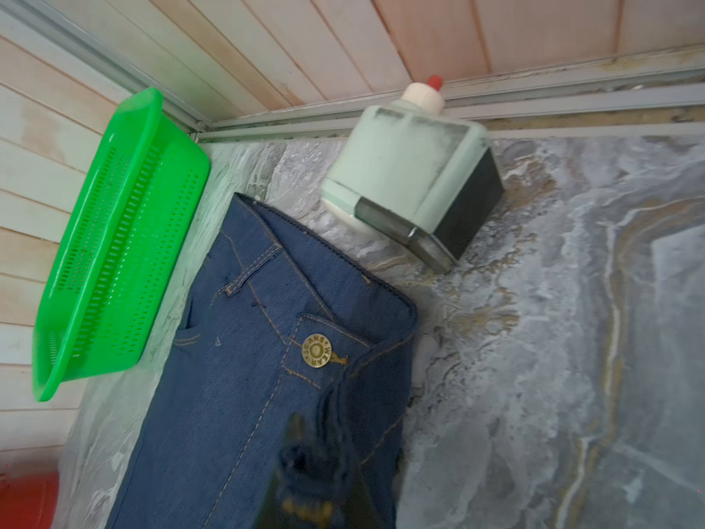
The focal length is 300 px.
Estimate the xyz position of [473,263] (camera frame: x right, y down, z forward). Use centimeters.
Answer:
(6.5, 0.0, 17.6)

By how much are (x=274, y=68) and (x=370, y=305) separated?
0.983 feet

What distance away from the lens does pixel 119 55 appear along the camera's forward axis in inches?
16.17

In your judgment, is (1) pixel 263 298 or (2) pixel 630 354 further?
(1) pixel 263 298

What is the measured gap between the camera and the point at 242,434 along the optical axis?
0.221 meters

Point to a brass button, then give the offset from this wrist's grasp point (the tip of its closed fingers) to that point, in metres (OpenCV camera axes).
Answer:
(316, 351), offset (-0.012, 0.008, 0.115)

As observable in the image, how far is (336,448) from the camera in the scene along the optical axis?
0.253 feet

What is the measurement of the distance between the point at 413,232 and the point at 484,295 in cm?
5.8

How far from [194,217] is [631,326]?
42.2 cm

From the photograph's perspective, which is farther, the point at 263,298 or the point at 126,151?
the point at 126,151

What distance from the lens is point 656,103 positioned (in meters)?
0.170

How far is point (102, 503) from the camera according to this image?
33.8cm

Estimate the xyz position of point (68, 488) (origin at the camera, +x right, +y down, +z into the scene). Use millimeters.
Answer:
(-449, 334, 411)

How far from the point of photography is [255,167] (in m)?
0.326

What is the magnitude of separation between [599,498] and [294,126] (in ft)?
1.140

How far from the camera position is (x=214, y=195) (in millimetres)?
367

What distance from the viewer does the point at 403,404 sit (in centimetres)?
17.2

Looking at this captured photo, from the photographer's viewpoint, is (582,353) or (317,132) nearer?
(582,353)
